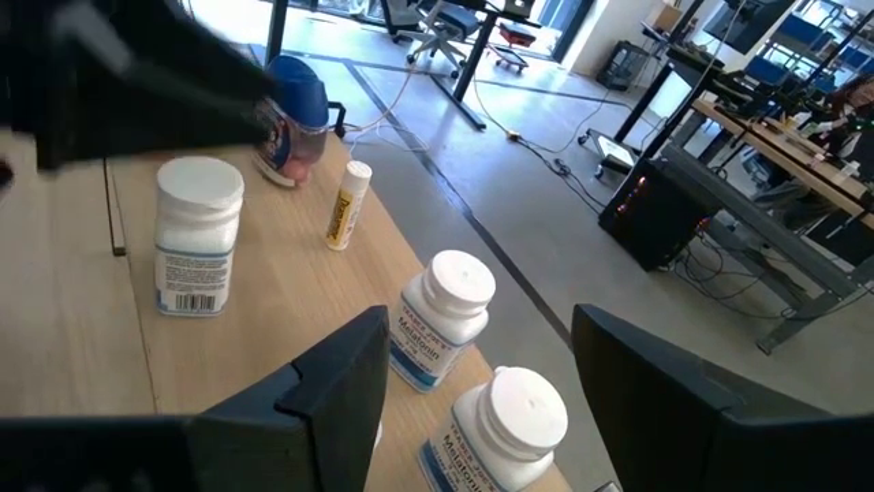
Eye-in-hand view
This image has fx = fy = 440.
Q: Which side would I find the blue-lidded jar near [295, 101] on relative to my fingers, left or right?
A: left
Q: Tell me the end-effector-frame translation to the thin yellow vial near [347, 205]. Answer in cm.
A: left: 8 cm, down: 3 cm, forward: 20 cm
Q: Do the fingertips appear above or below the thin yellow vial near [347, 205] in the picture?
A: below
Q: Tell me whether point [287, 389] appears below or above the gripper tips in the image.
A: below
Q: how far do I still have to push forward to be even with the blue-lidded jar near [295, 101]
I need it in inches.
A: about 10 in
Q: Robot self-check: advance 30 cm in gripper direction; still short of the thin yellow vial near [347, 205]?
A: no
